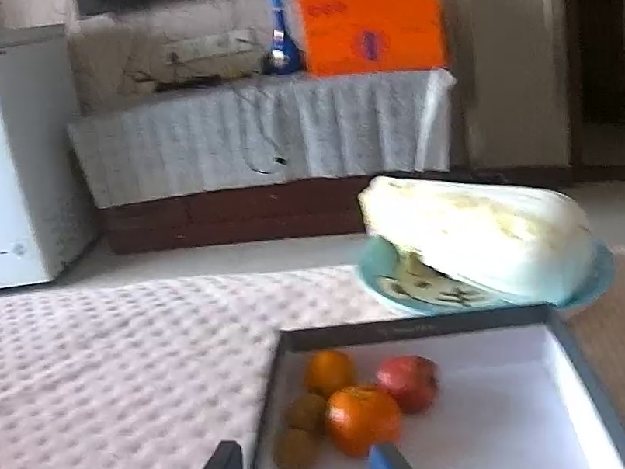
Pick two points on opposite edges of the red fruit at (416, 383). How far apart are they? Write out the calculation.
Actual size: about 3.5 cm
Edges: (391, 358), (433, 401)
Size in pixels = sqrt((433 - 391)^2 + (401 - 358)^2) = 60 px
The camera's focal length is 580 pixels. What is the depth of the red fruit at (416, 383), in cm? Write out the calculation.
Depth = focal length * actual size / size in pixels = 580 * 3.5 / 60 = 33.8 cm
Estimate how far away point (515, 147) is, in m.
2.000
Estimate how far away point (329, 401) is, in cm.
31.4
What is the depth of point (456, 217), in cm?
41.5
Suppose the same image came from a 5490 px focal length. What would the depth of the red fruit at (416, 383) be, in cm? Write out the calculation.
Depth = focal length * actual size / size in pixels = 5490 * 3.5 / 60 = 320.2 cm
